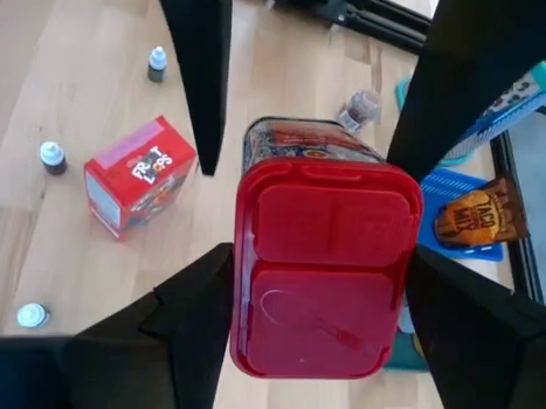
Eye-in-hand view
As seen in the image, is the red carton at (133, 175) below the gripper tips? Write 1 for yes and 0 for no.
0
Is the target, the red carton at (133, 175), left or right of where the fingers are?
left
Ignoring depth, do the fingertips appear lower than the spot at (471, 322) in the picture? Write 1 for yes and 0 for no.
0
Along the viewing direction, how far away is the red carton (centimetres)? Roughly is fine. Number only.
27
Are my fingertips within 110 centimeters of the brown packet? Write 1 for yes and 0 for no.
1
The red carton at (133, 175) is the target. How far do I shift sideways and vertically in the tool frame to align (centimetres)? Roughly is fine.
12 to the left, 3 down
